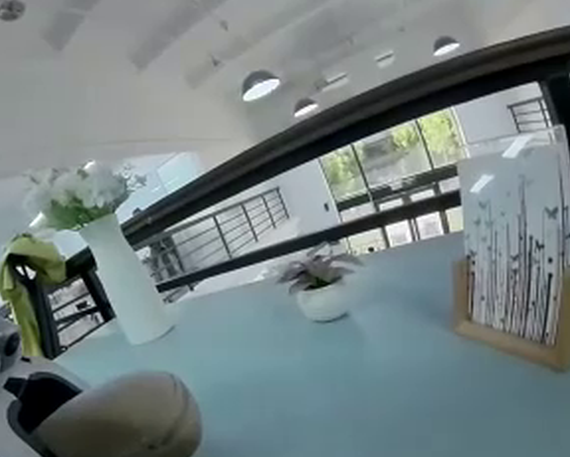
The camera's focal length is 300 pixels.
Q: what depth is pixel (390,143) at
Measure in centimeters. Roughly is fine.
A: Somewhere near 681 centimeters.
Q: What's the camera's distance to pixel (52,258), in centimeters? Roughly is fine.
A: The depth is 86 centimeters.
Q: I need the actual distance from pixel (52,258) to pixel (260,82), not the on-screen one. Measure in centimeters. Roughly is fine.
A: Around 357 centimeters, point to point.
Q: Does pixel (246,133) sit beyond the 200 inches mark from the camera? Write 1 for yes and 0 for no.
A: 1
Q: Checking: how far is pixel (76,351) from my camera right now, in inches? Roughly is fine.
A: Somewhere near 21 inches.
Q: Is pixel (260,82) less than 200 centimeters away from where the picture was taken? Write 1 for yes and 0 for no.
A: 0
